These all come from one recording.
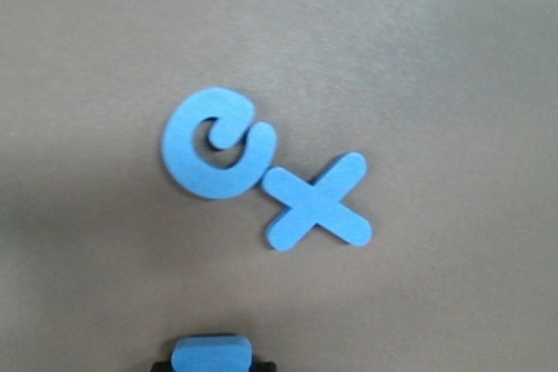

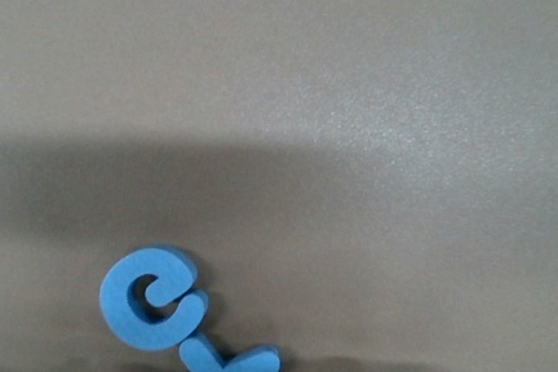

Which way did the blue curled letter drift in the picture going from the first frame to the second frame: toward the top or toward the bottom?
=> toward the bottom
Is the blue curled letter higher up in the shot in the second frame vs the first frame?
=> no
